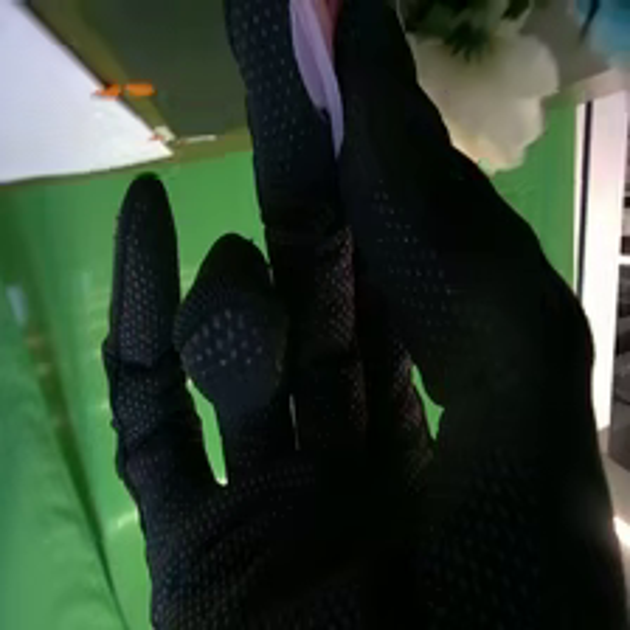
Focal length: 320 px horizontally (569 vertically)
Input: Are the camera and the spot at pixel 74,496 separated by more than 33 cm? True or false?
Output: true
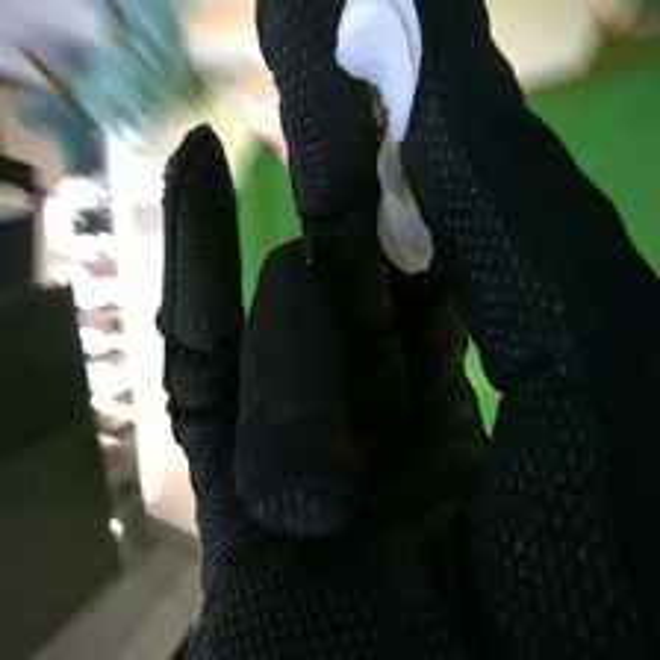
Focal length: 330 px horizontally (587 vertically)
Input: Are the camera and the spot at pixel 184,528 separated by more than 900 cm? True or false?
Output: false
